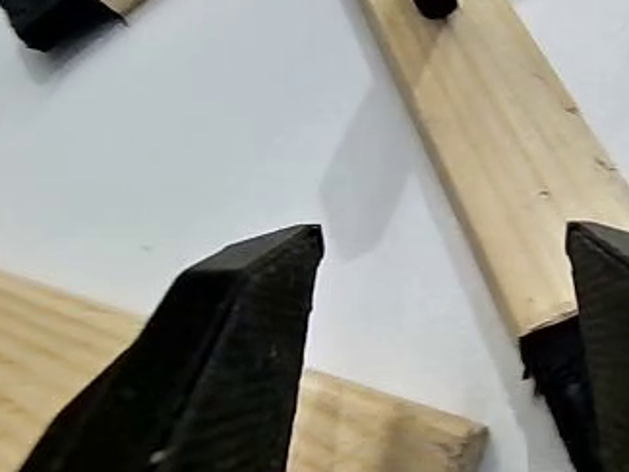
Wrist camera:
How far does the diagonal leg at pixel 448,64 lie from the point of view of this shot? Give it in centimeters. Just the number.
16
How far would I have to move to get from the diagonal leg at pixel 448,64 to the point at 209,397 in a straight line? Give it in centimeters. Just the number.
12
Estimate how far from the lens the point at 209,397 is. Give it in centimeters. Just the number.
6
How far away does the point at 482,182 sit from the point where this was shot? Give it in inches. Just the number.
5
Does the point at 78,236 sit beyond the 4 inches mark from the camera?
Yes
